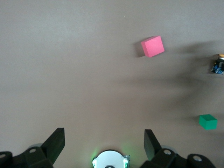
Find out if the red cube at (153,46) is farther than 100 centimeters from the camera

No

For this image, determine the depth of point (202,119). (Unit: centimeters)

64.4 centimeters

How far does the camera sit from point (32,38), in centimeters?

52.5 centimeters

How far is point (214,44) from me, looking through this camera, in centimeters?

55.2 centimeters

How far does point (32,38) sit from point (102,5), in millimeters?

299 millimeters

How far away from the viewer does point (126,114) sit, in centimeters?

64.4 centimeters

